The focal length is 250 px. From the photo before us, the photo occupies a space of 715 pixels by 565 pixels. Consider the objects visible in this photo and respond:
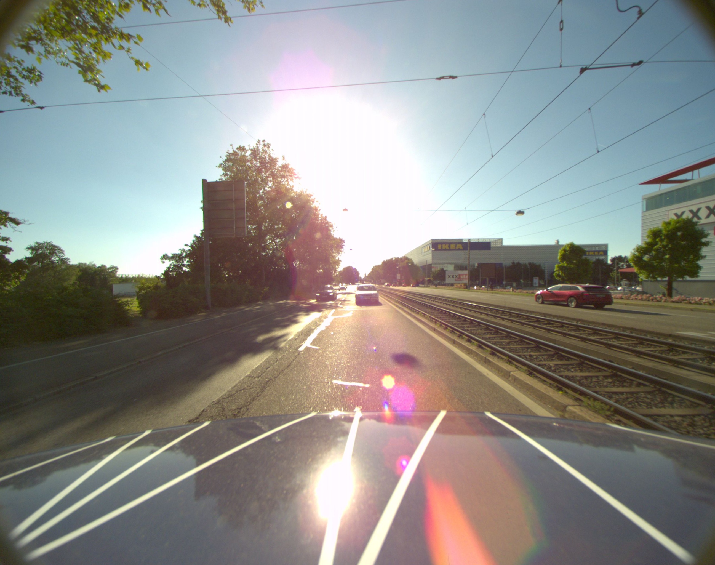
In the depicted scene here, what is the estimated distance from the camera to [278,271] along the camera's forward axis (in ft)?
104

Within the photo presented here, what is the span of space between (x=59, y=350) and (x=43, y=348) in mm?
636

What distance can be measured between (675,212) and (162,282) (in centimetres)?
9531

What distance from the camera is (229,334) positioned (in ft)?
28.8

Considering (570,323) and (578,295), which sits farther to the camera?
(578,295)

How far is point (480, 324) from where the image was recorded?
10951 millimetres

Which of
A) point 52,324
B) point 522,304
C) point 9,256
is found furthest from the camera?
point 522,304

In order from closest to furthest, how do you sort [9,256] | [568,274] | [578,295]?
[9,256] → [578,295] → [568,274]

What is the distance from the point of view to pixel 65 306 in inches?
309

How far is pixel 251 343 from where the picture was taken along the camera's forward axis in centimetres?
731

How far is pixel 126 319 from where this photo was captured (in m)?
9.60

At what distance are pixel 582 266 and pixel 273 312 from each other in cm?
3777

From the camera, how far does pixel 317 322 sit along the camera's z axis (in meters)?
10.7

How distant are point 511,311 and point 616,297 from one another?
17.8 ft

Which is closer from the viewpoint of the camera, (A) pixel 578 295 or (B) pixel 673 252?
(A) pixel 578 295

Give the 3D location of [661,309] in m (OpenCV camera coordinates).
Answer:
(19.86, 1.55, 16.49)

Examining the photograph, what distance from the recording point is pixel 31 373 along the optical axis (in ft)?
16.1

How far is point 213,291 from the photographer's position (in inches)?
646

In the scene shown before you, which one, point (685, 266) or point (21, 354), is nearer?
point (21, 354)

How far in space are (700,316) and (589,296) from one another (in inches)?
181

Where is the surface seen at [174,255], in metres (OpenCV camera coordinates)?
(-16.33, -2.64, 22.25)

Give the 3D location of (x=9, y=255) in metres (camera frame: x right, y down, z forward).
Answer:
(-14.65, -1.23, 10.52)

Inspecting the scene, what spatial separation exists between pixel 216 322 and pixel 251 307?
6.28 metres
